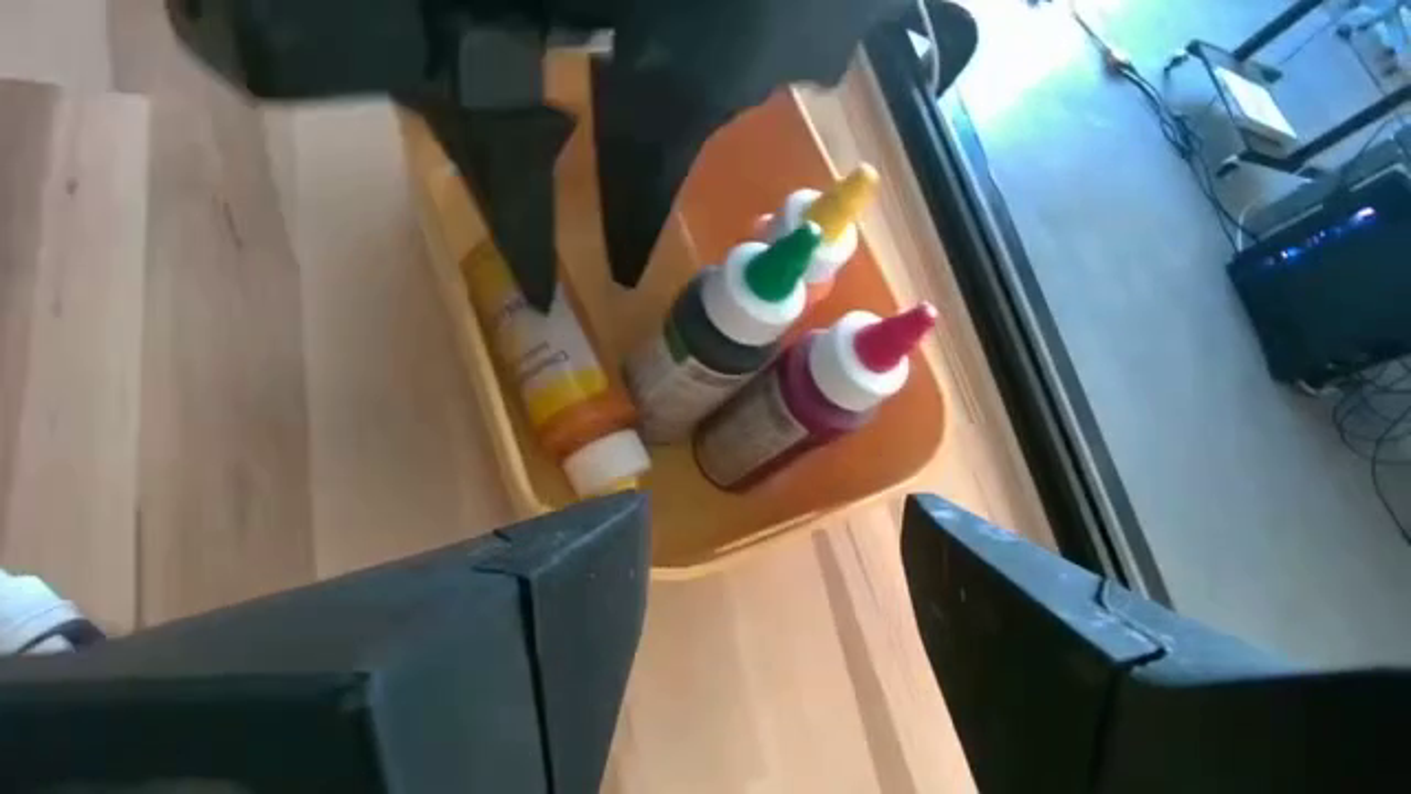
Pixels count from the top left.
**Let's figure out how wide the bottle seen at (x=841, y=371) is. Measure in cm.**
It's about 3.1 cm across.

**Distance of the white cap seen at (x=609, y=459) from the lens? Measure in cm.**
Estimated at 24.1 cm.

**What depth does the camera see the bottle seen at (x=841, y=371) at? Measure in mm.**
Maybe 209 mm.

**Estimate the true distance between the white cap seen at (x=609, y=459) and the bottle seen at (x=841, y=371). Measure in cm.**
Close to 8.4 cm.

